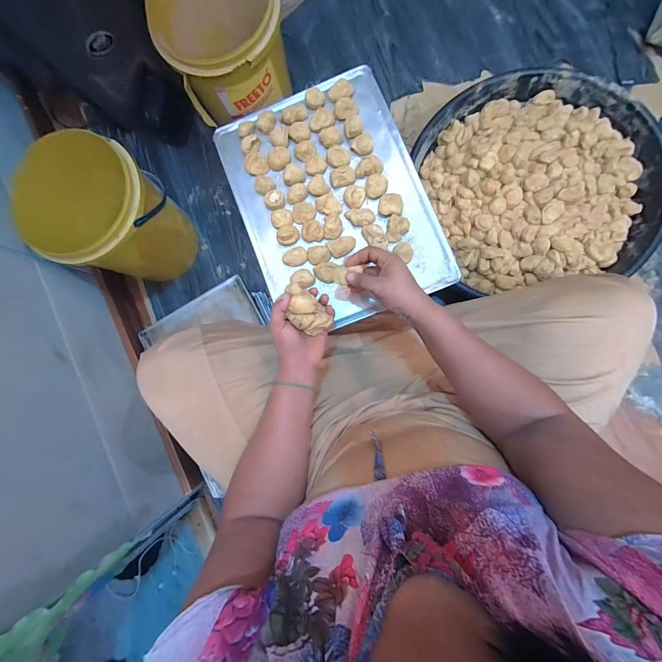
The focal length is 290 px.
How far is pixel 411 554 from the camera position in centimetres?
22.2

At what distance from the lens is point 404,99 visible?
850 mm

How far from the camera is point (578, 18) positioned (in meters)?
0.788

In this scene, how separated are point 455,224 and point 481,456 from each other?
21.69 inches

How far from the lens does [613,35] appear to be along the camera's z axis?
782mm

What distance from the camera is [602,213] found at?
0.655 meters

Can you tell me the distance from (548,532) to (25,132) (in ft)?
4.763

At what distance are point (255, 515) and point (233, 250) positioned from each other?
75.9cm

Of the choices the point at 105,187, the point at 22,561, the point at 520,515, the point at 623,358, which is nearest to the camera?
the point at 520,515

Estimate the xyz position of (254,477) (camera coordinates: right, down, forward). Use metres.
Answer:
(-0.098, 0.189, 0.375)

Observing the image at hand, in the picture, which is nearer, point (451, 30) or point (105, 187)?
point (105, 187)

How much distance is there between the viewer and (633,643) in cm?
14.8

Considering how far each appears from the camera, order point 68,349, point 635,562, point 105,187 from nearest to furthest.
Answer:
point 635,562 → point 68,349 → point 105,187

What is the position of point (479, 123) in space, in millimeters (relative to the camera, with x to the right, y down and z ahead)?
(365, -508, 715)

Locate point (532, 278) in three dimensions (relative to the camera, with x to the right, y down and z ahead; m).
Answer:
(0.459, -0.119, 0.663)

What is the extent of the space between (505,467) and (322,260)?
0.407m

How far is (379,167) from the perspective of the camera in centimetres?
53.0

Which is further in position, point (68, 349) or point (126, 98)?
point (126, 98)

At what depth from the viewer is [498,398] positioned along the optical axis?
356 mm

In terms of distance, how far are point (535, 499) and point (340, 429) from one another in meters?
0.259

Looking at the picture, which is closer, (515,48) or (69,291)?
(69,291)

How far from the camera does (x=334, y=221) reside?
1.722 feet

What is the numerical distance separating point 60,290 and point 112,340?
153 mm
